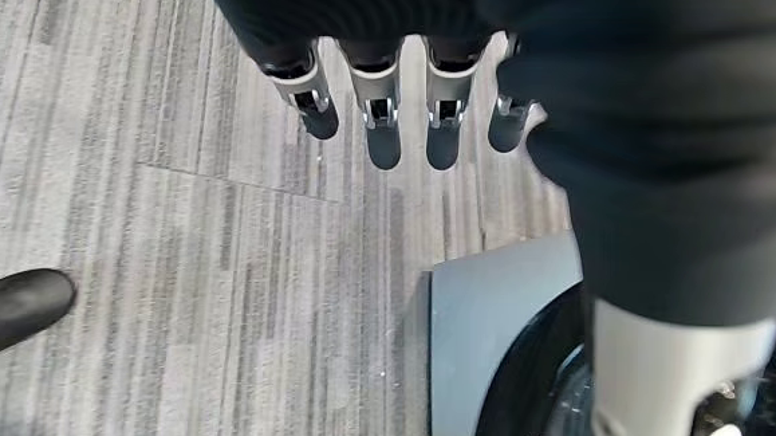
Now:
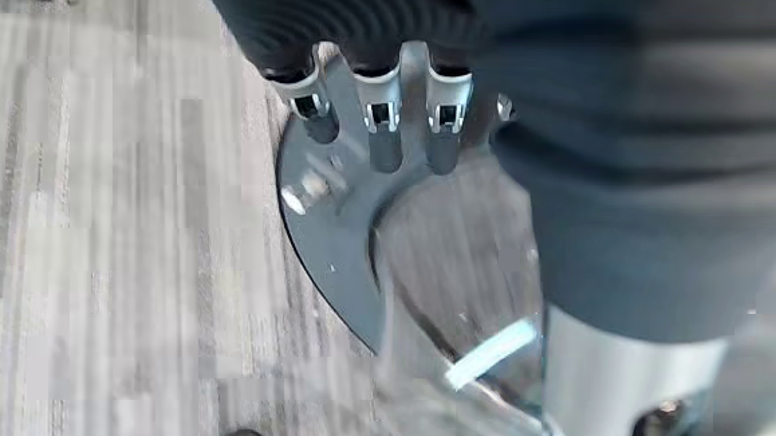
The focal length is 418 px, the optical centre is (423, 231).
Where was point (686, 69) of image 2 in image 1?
on the gripper
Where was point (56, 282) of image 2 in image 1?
[101, 46]
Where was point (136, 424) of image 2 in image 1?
[151, 191]
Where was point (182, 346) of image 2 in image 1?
[203, 142]
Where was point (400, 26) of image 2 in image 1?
on the gripper
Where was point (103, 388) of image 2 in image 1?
[128, 150]
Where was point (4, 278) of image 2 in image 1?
[55, 25]
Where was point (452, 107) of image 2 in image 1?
on the gripper
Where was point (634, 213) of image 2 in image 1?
on the gripper
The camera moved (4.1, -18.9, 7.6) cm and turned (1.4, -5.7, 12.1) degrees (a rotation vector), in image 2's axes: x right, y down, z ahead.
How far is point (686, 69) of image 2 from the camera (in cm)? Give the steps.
Match in image 1: it moves with the camera, so can't triangulate
Depth by eye: about 5.2 cm
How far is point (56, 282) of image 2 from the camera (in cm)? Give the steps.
Match in image 1: (101, 46)
Lens distortion: small
Without the rotation = (101, 46) rotated by (-1.4, 5.7, -12.1) degrees = (138, 132)
Disparity in y = 132 - 282 = -150 px
Pixels from centre = 132 - 231 = -99 px
Depth = (focal length * move down - pixels from centre * move ahead) / disparity = (418 * (-18.9) - (-99) * 7.6) / (-150) = (-7900.2 - (-752.4)) / (-150) = -7147.8 / (-150) = 47.7 cm
